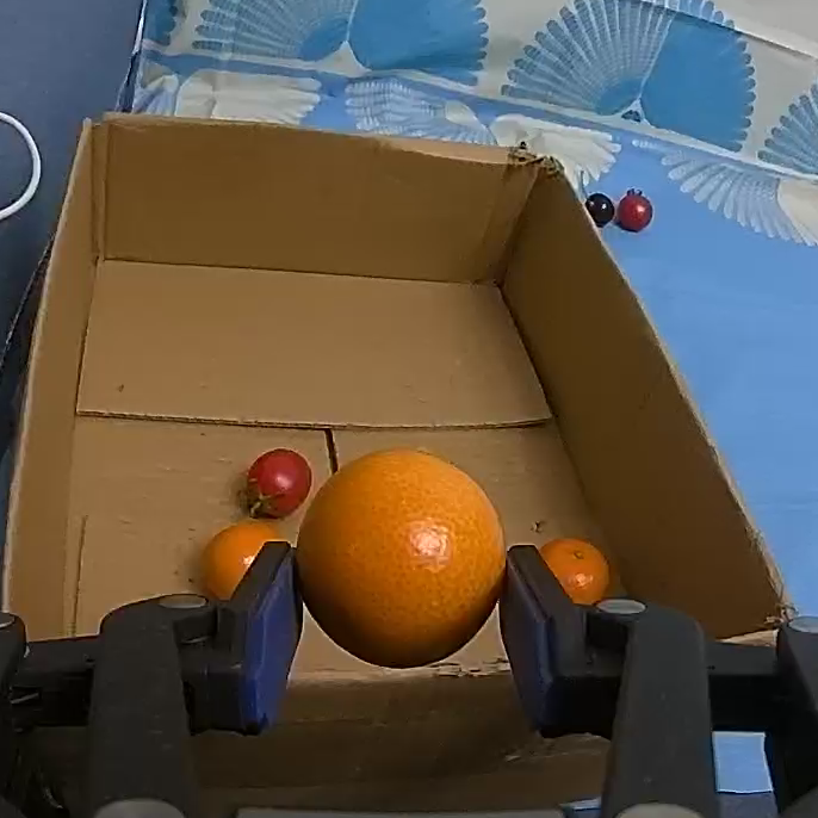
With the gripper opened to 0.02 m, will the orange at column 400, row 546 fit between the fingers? No
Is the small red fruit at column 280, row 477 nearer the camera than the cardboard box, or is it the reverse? small red fruit
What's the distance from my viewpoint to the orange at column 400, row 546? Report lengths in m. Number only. 0.132
